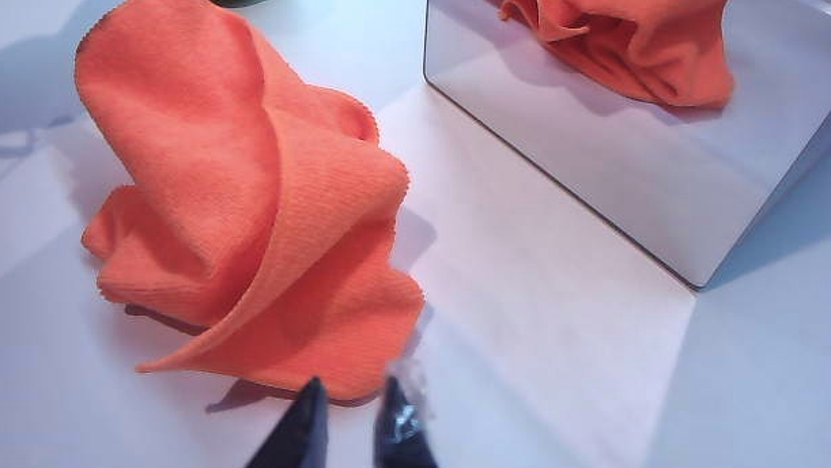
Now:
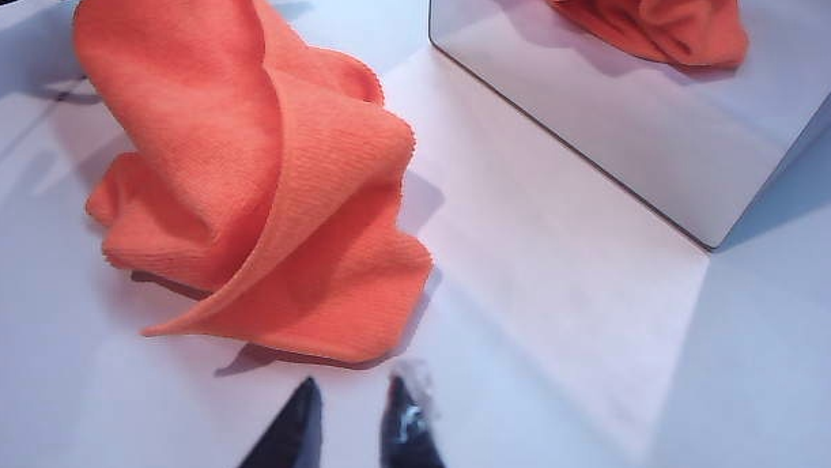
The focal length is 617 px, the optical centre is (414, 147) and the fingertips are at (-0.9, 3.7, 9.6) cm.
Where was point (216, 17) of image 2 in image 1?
[217, 54]
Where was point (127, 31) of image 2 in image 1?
[128, 67]
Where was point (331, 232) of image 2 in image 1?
[325, 269]
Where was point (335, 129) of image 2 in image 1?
[331, 169]
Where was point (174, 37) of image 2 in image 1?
[175, 73]
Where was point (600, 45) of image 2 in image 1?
[590, 85]
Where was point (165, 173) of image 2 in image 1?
[162, 208]
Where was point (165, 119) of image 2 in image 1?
[164, 154]
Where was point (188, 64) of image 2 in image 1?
[187, 100]
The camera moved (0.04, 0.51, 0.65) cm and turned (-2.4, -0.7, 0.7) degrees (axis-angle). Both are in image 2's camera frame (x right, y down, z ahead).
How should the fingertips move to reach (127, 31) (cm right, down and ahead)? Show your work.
Same point in image 1: (128, 67)
Lens distortion: small, but there's too little parallax to triangulate reliably
Depth by eye ≈ 30.6 cm
Right of the camera = (x − centre x) × depth ÷ focal length = (127 − 414) × 30.6 ÷ 617 = -14.2 cm
Down from the camera = (y − centre y) × depth ÷ focal length = (31 − 147) × 30.6 ÷ 617 = -5.8 cm
From the fingertips = (right, down, depth) − fingertips = (-14.2, -5.8, 30.6) − (-0.9, 3.7, 9.6) = (-13.3, -9.5, 21.0) cm
Would the fingertips close on that exact spot? no
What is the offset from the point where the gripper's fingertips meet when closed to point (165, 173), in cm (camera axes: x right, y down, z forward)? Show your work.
Same point in image 1: (162, 208)
Lens distortion: small, but there's too little parallax to triangulate reliably
Depth by eye ≈ 26.4 cm
Right of the camera = (x − centre x) × depth ÷ focal length = (165 − 414) × 26.4 ÷ 617 = -10.7 cm
Down from the camera = (y − centre y) × depth ÷ focal length = (173 − 147) × 26.4 ÷ 617 = 1.1 cm
From the fingertips = (right, down, depth) − fingertips = (-10.7, 1.1, 26.4) − (-0.9, 3.7, 9.6) = (-9.8, -2.6, 16.8) cm
Would the fingertips close on that exact spot? no
